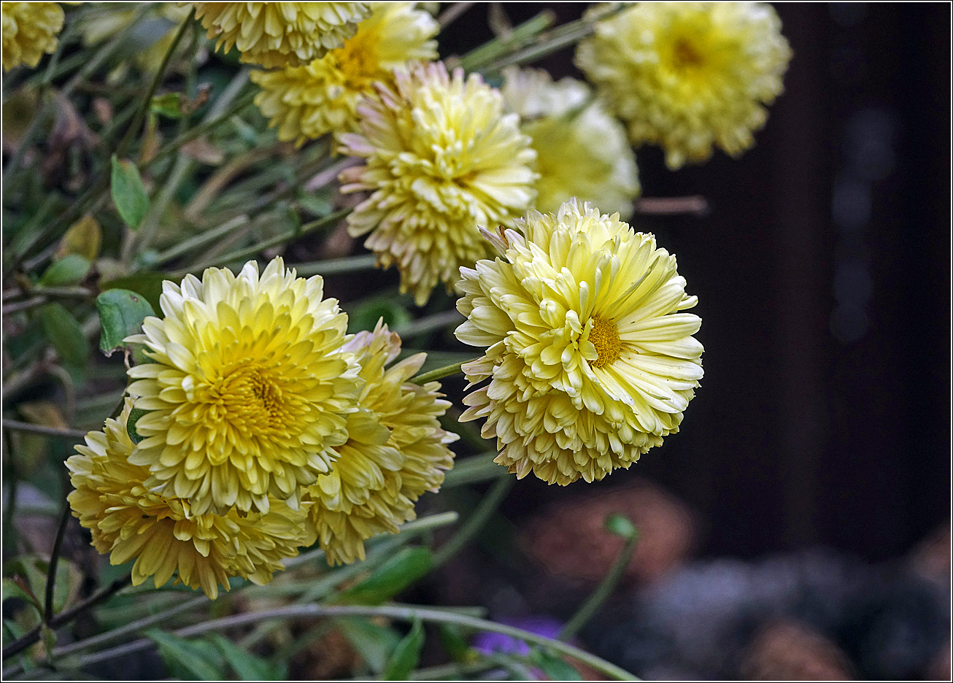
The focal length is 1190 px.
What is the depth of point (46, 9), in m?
0.27
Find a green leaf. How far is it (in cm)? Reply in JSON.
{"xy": [390, 577], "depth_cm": 31.9}
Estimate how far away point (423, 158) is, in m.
0.28
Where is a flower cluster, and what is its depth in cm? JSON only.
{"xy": [255, 435], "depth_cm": 22.7}
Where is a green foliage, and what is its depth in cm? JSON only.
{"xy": [128, 193], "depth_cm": 28.4}
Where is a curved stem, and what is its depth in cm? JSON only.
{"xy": [380, 608], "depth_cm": 30.8}
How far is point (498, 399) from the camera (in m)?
0.23
